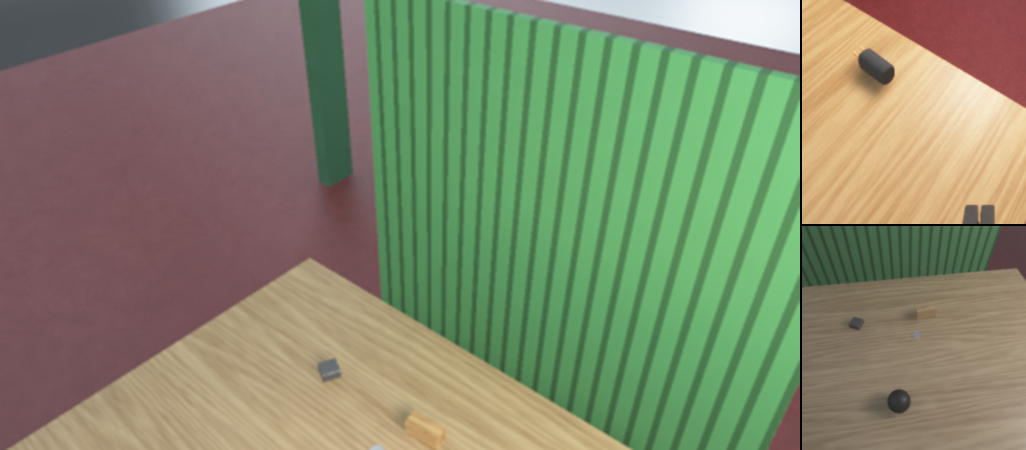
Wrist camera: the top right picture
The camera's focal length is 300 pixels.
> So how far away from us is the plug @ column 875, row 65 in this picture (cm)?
Close to 43.4 cm.
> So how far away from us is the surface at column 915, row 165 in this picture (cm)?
Close to 40.9 cm.
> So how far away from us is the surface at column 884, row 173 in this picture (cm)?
Close to 40.6 cm.
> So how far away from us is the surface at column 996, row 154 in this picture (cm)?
Close to 41.2 cm.
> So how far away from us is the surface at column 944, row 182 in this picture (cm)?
Close to 39.8 cm.
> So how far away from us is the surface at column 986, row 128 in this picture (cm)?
Close to 43.0 cm.
